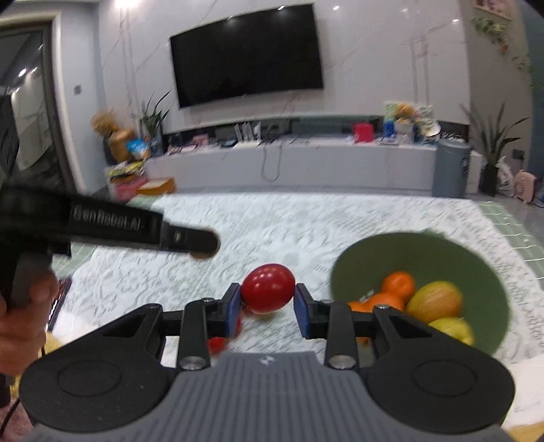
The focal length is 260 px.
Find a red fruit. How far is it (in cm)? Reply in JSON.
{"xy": [269, 287], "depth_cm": 13.3}
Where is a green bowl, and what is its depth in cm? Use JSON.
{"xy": [431, 258], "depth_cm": 27.1}
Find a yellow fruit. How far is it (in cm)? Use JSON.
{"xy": [439, 300], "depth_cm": 21.1}
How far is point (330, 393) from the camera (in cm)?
4.4
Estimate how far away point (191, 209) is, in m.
0.638
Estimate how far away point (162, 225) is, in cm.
11.3
